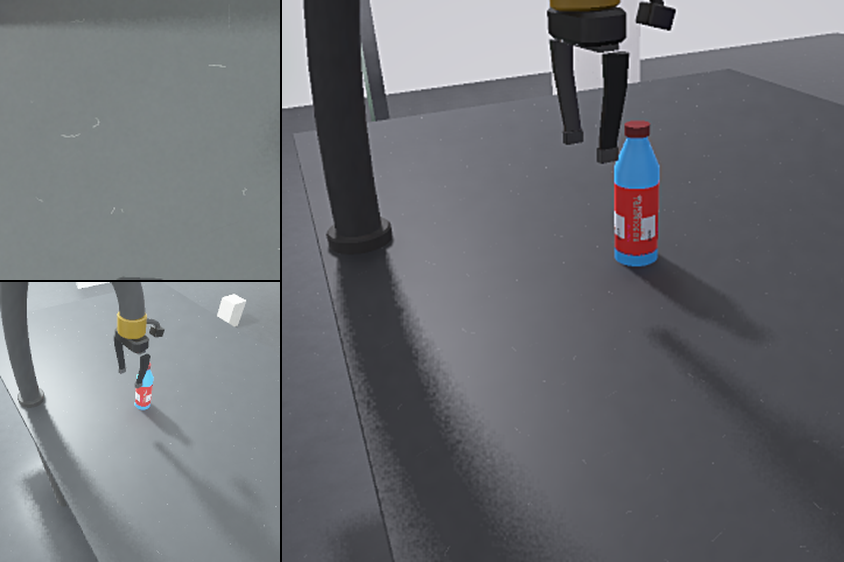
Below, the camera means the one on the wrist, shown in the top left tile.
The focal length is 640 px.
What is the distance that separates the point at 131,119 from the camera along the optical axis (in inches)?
11.92

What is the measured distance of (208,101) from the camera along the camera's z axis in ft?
1.01

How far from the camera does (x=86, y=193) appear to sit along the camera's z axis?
0.31 m

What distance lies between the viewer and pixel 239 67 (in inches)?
12.10

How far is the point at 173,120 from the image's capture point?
0.31 metres
